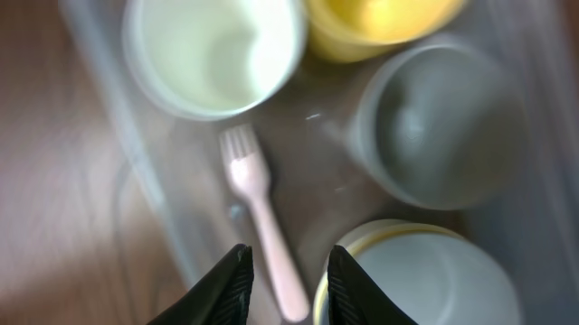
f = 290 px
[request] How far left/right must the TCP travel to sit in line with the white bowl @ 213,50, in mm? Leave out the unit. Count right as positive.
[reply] -35
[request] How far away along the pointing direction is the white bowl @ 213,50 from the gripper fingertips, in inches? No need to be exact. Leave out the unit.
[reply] 3
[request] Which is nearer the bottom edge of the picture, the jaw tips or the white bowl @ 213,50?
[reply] the jaw tips
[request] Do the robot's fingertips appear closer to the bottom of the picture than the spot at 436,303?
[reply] no
